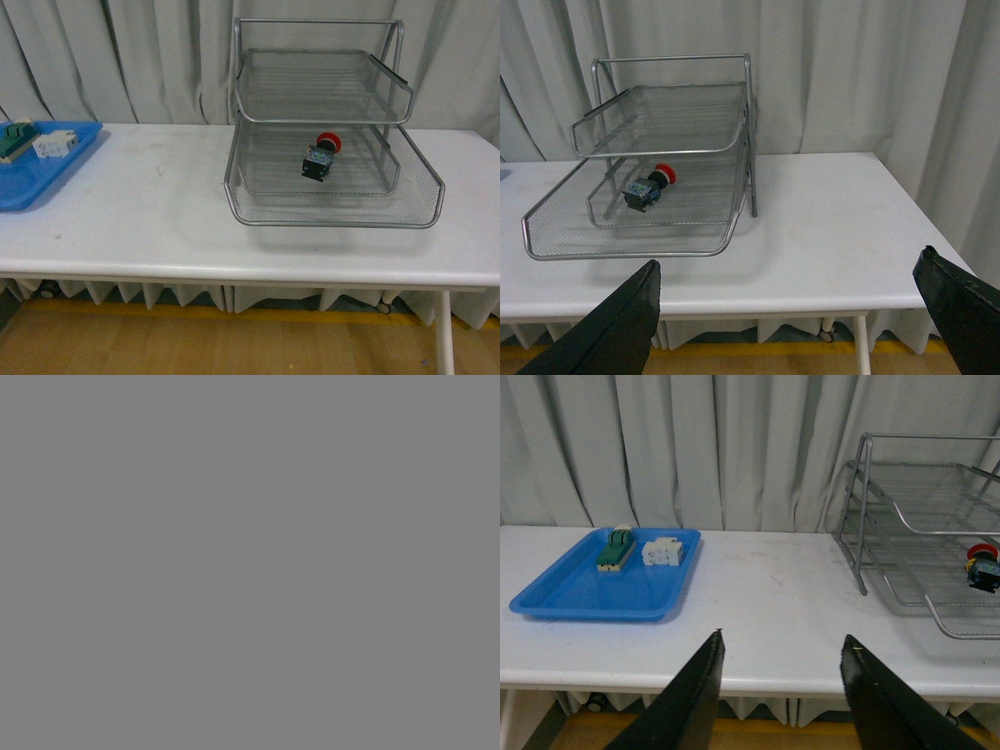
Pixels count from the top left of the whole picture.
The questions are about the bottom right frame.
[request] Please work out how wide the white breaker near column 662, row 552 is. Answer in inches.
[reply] about 3.2 inches
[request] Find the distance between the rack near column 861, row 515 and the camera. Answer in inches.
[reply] about 23.0 inches
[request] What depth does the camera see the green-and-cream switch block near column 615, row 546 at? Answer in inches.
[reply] about 26.2 inches
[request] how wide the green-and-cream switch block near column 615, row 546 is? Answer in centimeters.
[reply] about 5.7 centimeters
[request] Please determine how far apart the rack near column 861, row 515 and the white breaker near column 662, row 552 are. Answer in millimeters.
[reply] about 400 millimeters
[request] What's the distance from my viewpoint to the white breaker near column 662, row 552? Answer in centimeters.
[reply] about 63.8 centimeters
